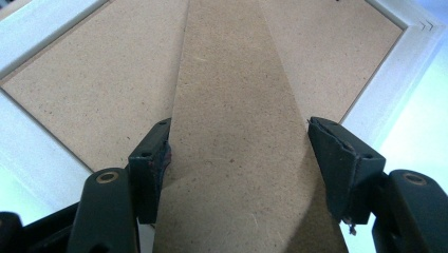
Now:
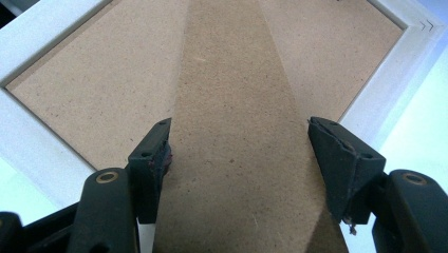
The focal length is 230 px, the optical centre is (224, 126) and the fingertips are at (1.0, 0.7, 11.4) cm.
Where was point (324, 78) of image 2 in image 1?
[327, 77]
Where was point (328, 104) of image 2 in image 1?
[330, 103]
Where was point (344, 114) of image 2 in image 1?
[348, 112]
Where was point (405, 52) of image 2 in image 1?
[406, 51]
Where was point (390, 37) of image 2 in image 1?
[391, 37]
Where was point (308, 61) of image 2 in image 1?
[309, 60]
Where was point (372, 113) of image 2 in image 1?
[376, 111]
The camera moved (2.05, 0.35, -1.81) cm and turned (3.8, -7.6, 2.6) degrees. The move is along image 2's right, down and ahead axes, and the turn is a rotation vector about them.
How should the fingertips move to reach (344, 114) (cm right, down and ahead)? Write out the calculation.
Match in image 1: (348, 112)
Lens distortion: small
With the camera's turn undone = (348, 112) rotated by (-3.8, 7.6, -2.6) degrees = (390, 120)
Parallax in x = 390 - 344 = 46 px
Pixels from centre = 390 - 224 = 166 px
Depth = (focal length · move right - pixels from centre · move ahead) / parallax = (230 · 2.05 - 166 · (-1.81)) / 46 = (471.5 - (-300.46)) / 46 = 771.96 / 46 = 16.8 cm
Right of the camera = (x - centre x) · depth / focal length = (344 - 224) · 16.8 / 230 = 8.8 cm
Down from the camera = (y - centre y) · depth / focal length = (114 - 126) · 16.8 / 230 = -0.9 cm
From the fingertips = (right, down, depth) - fingertips = (8.8, -0.9, 16.8) - (1.0, 0.7, 11.4) = (7.8, -1.6, 5.4) cm
Between the fingers? no
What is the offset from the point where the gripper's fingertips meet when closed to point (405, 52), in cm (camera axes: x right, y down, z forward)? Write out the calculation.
Match in image 1: (406, 51)
Lens distortion: small
With the camera's turn undone = (406, 51) rotated by (-3.8, 7.6, -2.6) degrees = (453, 50)
Parallax in x = 453 - 405 = 48 px
Pixels from centre = 453 - 224 = 229 px
Depth = (focal length · move right - pixels from centre · move ahead) / parallax = (230 · 2.05 - 229 · (-1.81)) / 48 = (471.5 - (-414.49)) / 48 = 885.99 / 48 = 18.5 cm
Right of the camera ≈ 14.7 cm
Down from the camera ≈ -6.1 cm
From the fingertips = (right, down, depth) - fingertips = (14.7, -6.1, 18.5) - (1.0, 0.7, 11.4) = (13.7, -6.8, 7.1) cm
Between the fingers? no
